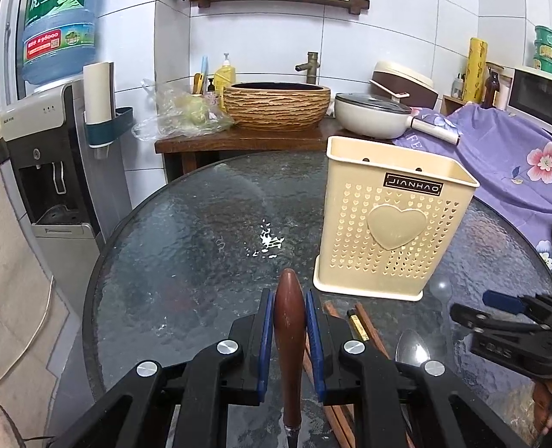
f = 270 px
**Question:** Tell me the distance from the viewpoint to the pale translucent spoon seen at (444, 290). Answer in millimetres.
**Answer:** 284 millimetres

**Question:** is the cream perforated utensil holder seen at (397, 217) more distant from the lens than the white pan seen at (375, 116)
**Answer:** No

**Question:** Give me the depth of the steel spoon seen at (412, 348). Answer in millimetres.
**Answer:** 222 millimetres

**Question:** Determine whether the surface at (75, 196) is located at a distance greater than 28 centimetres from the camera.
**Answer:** Yes

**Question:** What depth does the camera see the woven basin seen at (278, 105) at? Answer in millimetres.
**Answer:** 747 millimetres

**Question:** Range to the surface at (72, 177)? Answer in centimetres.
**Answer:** 57.4 centimetres

